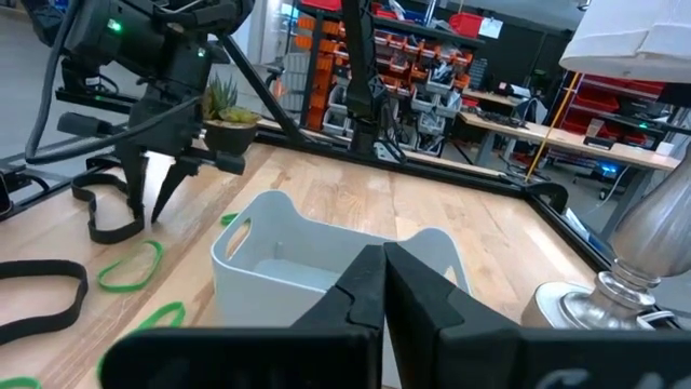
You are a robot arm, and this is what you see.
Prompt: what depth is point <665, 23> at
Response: 7.7 inches.

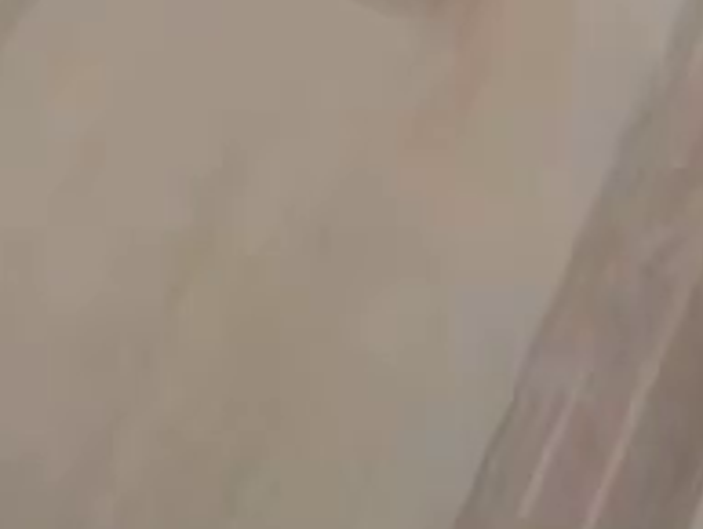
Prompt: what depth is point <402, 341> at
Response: 5.2 inches.

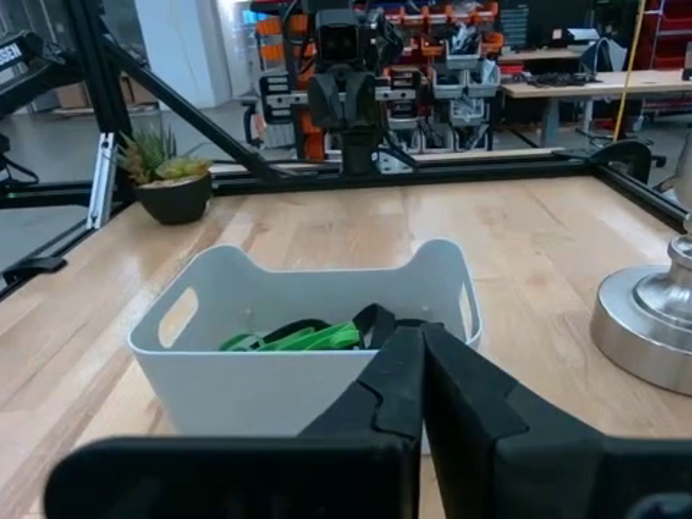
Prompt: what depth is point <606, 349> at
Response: 12.8 inches.

